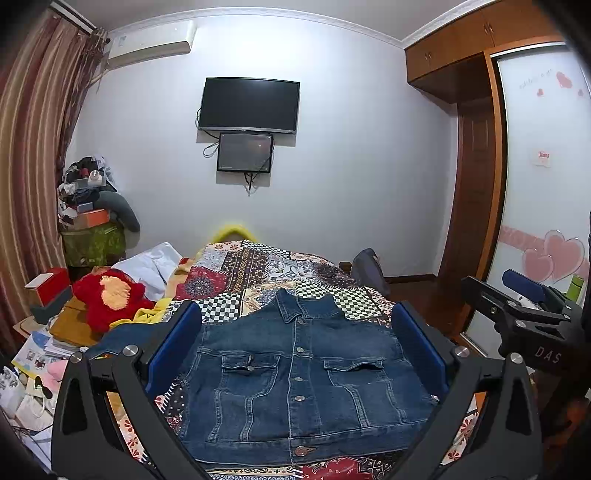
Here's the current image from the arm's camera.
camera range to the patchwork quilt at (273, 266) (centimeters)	97
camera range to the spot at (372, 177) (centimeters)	185
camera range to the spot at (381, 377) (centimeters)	38
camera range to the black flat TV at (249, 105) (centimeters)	147
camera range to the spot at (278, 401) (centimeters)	28
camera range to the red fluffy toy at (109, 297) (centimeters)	53
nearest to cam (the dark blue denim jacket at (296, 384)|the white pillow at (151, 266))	dark blue denim jacket
